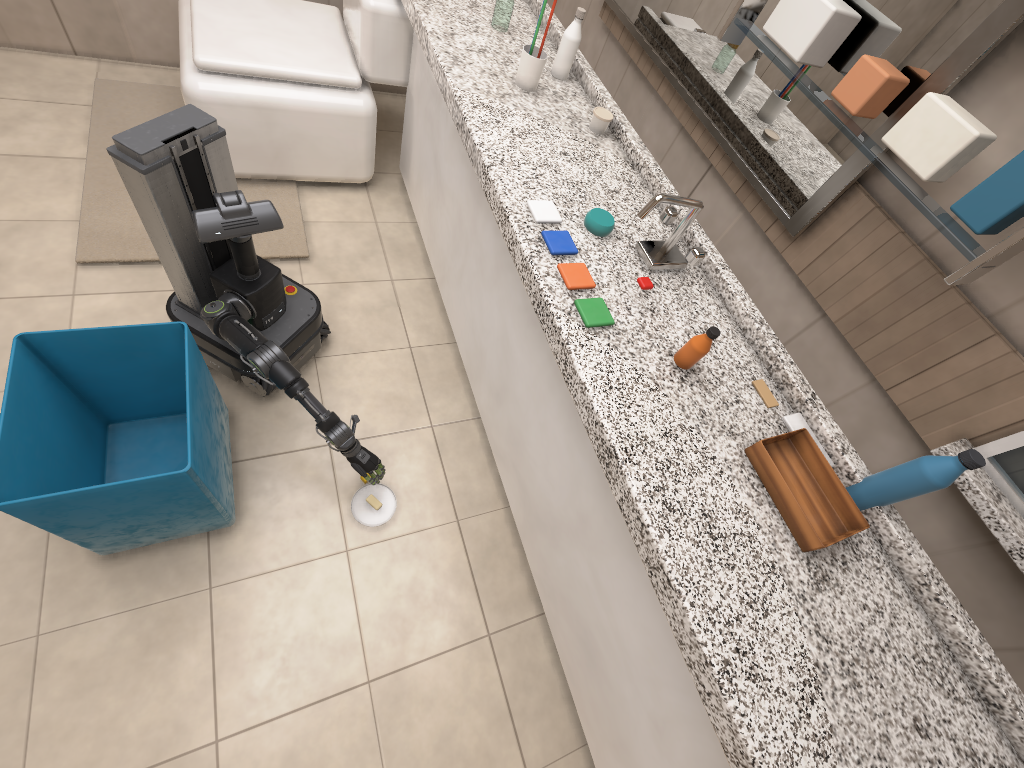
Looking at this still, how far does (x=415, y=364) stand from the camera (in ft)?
6.63

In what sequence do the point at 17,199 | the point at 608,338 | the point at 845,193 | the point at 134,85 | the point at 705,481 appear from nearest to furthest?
the point at 705,481
the point at 608,338
the point at 845,193
the point at 17,199
the point at 134,85

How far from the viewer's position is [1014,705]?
0.86m

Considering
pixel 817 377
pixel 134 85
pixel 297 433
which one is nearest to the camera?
pixel 817 377

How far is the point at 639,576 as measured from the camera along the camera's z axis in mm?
1071

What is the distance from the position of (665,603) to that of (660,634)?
0.711ft

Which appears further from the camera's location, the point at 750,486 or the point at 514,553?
the point at 514,553

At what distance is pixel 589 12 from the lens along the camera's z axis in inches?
92.11

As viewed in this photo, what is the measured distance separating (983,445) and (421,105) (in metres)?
2.32

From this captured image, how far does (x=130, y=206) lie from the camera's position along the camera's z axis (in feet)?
6.49

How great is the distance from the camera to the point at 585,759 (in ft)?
4.79

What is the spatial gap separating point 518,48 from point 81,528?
2.11m

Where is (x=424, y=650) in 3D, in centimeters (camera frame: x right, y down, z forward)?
(-28.5, 86.7, 148.2)

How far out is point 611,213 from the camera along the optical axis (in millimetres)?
1393

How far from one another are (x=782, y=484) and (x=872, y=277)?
0.79m

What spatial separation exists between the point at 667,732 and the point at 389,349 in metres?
1.63

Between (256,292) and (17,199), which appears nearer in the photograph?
(256,292)

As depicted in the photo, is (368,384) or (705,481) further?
(368,384)

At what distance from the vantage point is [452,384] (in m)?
2.02

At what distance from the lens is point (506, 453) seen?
1.72m

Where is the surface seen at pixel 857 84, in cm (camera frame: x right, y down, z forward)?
(86.7, -75.2, 114.4)

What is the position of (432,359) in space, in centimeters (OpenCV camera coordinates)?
(-35.9, -11.1, 205.9)

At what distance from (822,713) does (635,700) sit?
484 mm
